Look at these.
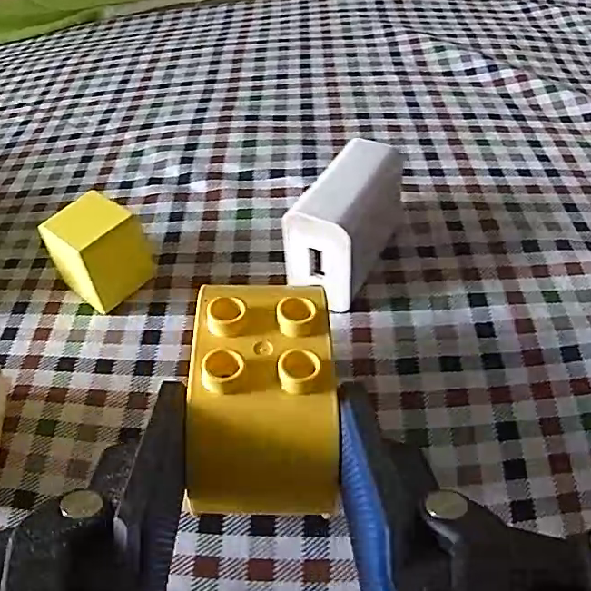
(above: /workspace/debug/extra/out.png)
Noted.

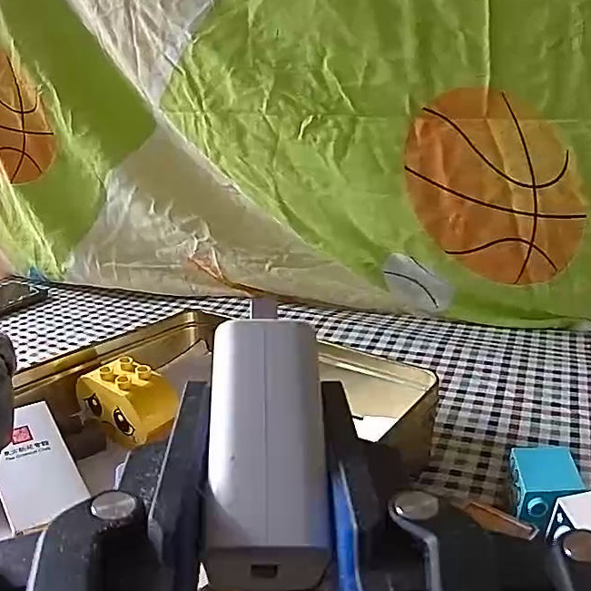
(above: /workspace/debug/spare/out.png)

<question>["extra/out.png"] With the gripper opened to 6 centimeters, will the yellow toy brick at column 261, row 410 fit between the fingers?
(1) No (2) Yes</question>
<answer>(2)</answer>
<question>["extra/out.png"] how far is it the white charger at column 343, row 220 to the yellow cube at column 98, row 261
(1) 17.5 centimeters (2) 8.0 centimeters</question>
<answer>(2)</answer>
